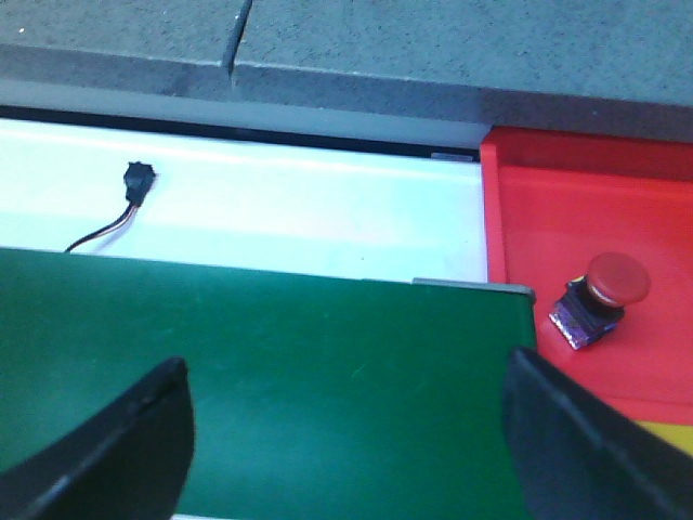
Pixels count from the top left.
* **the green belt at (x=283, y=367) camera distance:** 0.303 m
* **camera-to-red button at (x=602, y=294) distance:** 0.327 m
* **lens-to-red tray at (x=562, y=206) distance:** 0.451 m
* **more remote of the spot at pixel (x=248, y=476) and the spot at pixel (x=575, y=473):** The spot at pixel (x=248, y=476)
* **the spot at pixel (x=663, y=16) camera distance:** 0.449 m
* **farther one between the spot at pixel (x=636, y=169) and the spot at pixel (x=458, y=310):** The spot at pixel (x=636, y=169)
